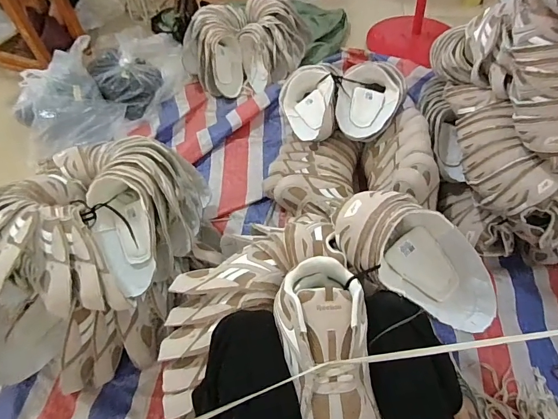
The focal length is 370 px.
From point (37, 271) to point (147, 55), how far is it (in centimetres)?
109.6

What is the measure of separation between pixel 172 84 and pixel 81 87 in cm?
27.5

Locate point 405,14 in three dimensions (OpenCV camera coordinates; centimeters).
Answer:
(57.8, -87.9, 167.1)

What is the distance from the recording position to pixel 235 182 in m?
1.146

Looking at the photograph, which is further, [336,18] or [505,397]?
[336,18]

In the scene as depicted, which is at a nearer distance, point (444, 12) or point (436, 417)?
point (436, 417)

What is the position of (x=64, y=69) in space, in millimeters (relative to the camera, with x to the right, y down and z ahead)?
(-662, -434, 1258)

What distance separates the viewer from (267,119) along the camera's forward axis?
1293 mm

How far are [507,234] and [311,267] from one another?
1.897ft

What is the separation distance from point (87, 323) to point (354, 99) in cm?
85.2

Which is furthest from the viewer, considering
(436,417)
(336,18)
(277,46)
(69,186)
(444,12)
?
(444,12)

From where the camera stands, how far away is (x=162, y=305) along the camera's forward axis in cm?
83.4

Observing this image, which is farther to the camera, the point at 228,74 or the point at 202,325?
the point at 228,74

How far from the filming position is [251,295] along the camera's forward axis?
0.631m

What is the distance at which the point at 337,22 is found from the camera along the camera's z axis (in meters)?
1.590

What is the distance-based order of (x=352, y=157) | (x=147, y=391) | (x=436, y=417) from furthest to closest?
(x=352, y=157)
(x=147, y=391)
(x=436, y=417)

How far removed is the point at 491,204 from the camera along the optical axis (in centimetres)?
76.5

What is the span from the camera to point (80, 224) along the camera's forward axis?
746 mm

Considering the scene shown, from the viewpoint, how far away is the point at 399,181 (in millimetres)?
836

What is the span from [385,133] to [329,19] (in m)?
0.825

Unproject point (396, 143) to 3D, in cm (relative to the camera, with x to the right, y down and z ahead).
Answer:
(31.2, -17.3, 95.9)

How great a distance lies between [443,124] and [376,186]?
10.53 inches

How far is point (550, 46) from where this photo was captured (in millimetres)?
659
